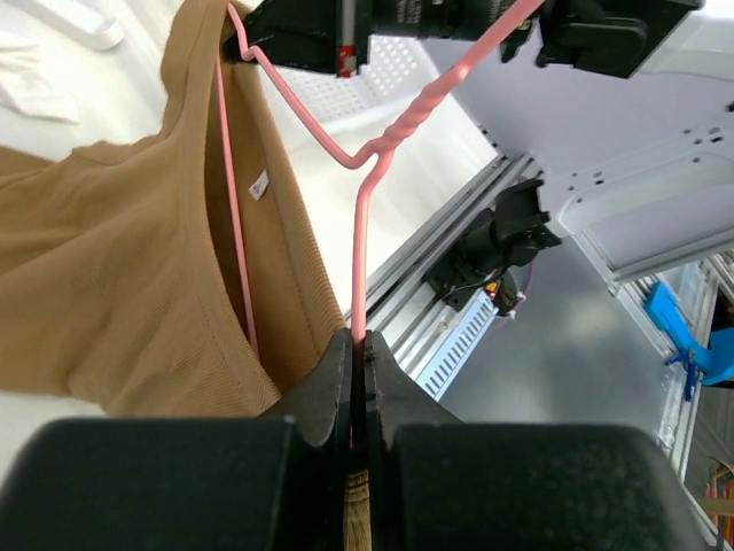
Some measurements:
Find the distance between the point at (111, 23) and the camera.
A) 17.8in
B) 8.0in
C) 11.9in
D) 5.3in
A
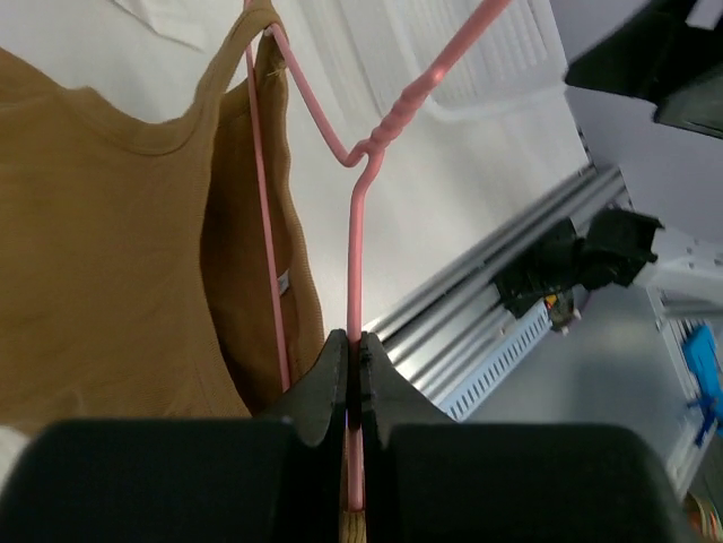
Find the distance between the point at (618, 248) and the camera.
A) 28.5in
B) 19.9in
B
